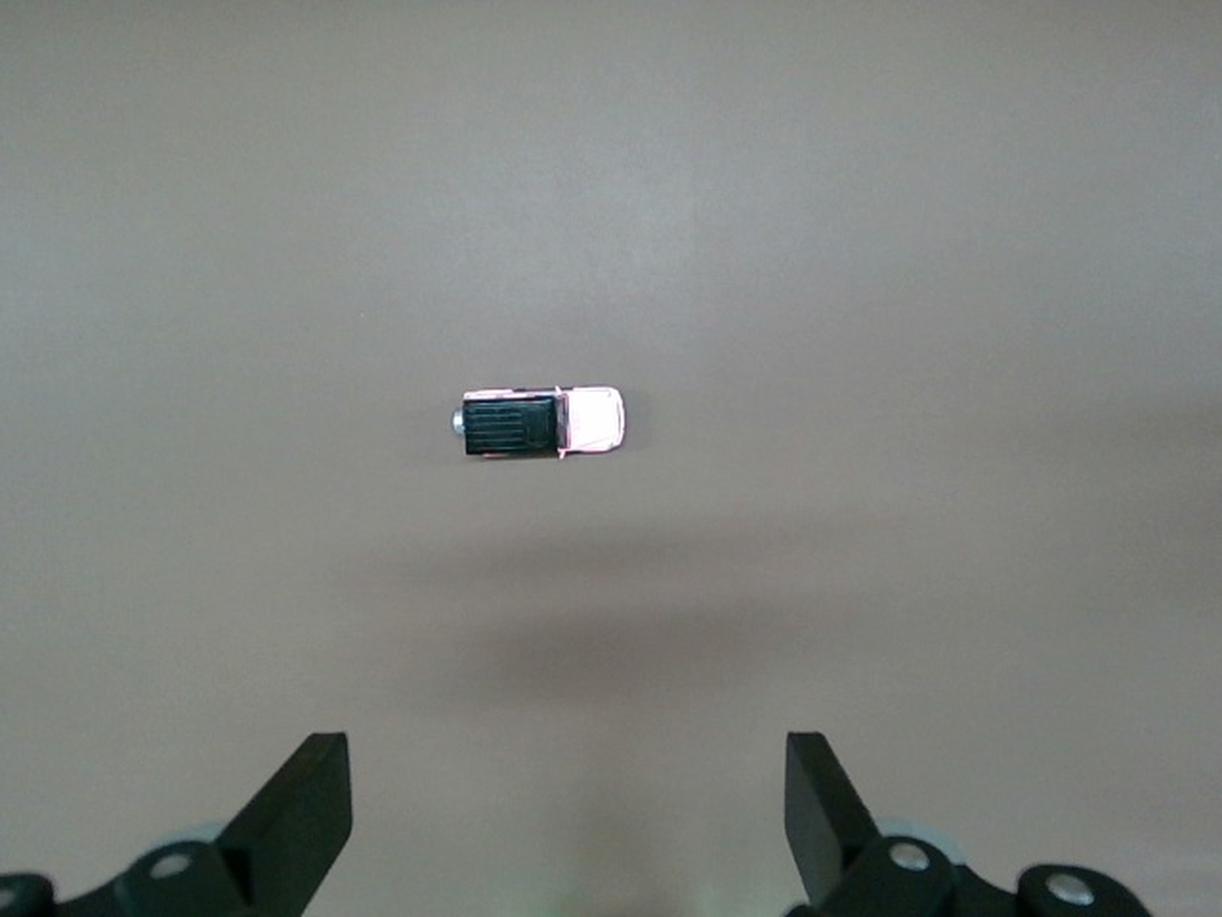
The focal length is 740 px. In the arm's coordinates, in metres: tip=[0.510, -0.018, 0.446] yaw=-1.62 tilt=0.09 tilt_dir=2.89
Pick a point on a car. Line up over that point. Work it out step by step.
Car: pixel (503, 421)
Spot straight below the gripper: (614, 447)
Error right in the picture ≈ -0.083 m
Error up in the picture ≈ 0.026 m
Picture right, in the arm's axes = (cos(yaw), sin(yaw)) = (cos(-1.62), sin(-1.62)) = (-0.049, -0.999)
Picture up, in the arm's axes = (-sin(yaw), cos(yaw)) = (0.999, -0.049)
Move = error right × picture right + error up × picture up = -0.083 × (-0.049, -0.999) + 0.026 × (0.999, -0.049) = (0.030, 0.082) m
Target = tip + move = (0.510, -0.018) + (0.030, 0.082) = (0.540, 0.064) m
Distance to move = √(0.030² + 0.082²) = 0.087 m
Lined up before moving (within 0.02 m)? 0.087 ≥ 0.02, so no
